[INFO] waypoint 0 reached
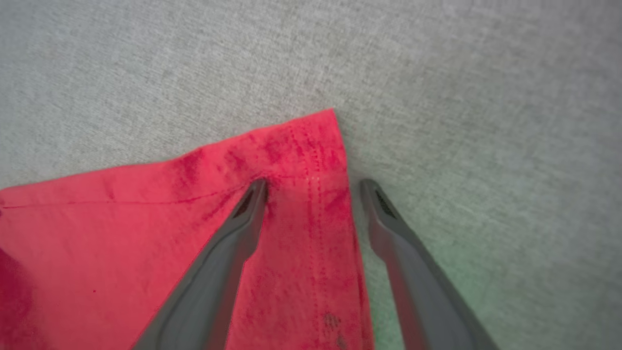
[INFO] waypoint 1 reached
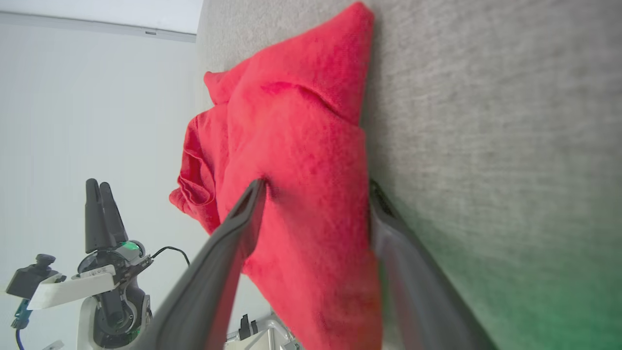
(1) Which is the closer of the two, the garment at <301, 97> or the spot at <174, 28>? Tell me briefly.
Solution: Looks like the garment at <301, 97>.
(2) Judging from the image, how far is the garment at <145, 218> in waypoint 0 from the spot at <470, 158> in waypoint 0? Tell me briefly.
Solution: Roughly 14.2 cm.
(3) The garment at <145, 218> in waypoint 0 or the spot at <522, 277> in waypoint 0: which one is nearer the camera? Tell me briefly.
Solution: The spot at <522, 277> in waypoint 0.
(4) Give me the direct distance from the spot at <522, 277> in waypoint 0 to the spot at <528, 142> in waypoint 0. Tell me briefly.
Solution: It's about 4.9 cm.
